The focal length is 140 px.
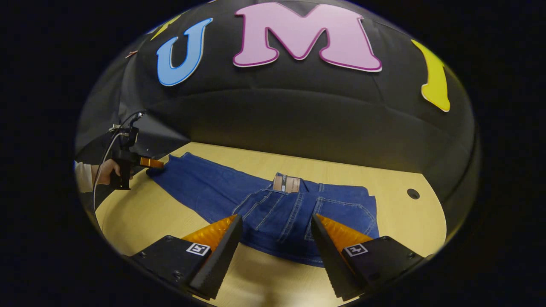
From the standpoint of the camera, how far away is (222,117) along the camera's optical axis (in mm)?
422

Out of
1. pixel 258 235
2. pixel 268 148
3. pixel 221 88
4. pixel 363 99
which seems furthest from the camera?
pixel 268 148

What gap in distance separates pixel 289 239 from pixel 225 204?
171 millimetres

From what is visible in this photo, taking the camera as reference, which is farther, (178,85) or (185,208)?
(178,85)

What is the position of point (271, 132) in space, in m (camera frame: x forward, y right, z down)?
(0.416, -0.006, -0.084)

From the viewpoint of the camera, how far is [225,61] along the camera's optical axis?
27.4 centimetres

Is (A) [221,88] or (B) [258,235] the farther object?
(A) [221,88]

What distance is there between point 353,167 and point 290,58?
0.403m

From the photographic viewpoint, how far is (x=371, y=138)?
1.037 feet

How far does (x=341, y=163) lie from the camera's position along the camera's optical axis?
41.2 centimetres

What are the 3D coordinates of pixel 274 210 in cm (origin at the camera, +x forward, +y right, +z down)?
(22.7, 0.1, 10.8)

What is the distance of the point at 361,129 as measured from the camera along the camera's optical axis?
312mm

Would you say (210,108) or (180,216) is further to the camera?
(210,108)

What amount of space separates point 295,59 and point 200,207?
0.453 metres

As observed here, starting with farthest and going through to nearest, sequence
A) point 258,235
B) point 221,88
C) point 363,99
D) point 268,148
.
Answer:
point 268,148 > point 221,88 > point 363,99 > point 258,235

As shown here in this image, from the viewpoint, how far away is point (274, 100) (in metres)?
0.334

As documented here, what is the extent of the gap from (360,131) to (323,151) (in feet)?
0.449

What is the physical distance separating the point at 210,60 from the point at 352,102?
422mm

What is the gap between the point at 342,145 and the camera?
1.208 ft

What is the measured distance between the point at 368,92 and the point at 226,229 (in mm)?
397

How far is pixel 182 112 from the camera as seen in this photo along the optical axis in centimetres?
45.7

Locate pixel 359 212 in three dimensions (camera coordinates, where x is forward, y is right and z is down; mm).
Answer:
(210, 169, 126)

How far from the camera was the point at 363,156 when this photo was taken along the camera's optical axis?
0.366m
